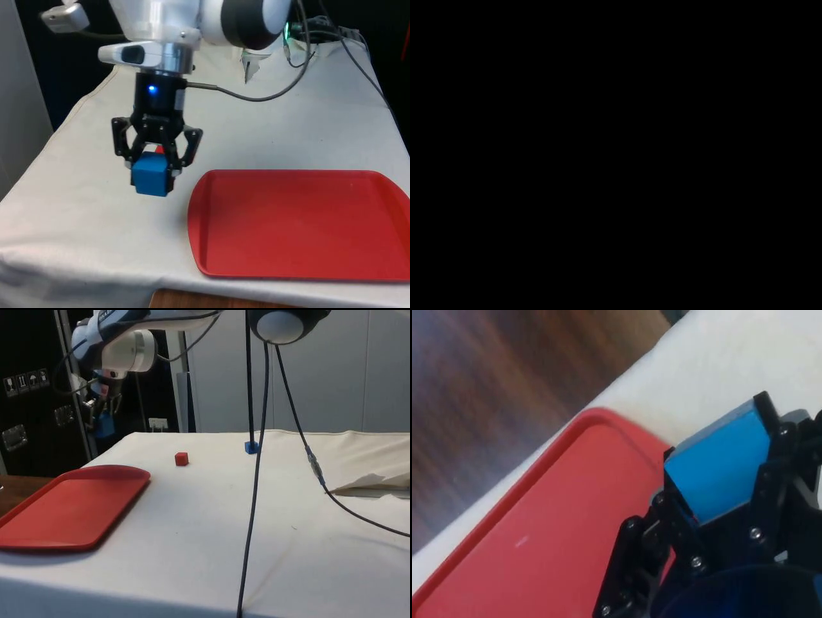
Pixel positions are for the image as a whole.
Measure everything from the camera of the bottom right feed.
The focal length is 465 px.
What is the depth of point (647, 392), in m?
0.368
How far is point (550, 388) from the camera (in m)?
0.427
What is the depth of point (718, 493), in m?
0.199
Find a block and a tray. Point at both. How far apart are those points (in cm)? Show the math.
Block: at (719, 468), depth ≈ 19.7 cm
Tray: at (543, 579), depth ≈ 44.1 cm
Offset in the image plane ≈ 16.0 cm
Depth offset = 44.1 - 19.7 = 24.4 cm
Straight-line distance = √(offset in the image plane² + depth offset²) = √(16.0² + 24.4²) = 29.2 cm
